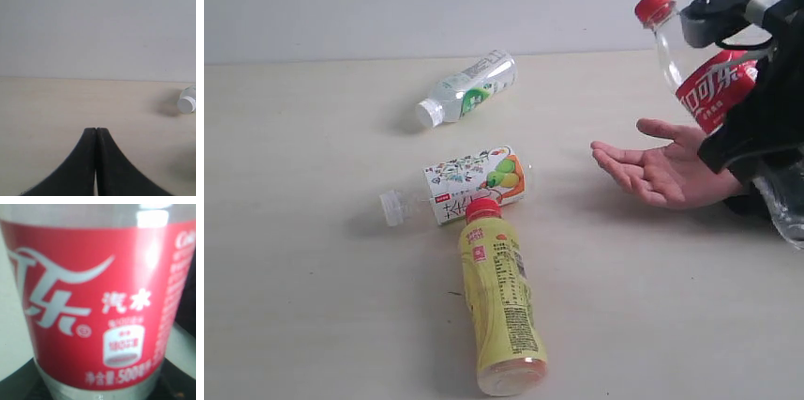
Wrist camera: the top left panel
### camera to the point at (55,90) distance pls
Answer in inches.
24.8 in

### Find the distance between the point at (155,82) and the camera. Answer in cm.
70.0 cm

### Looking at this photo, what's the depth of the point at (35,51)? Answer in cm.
65.6 cm

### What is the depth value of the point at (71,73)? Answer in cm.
69.8 cm

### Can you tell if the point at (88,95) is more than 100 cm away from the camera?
No

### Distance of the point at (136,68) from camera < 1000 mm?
Yes

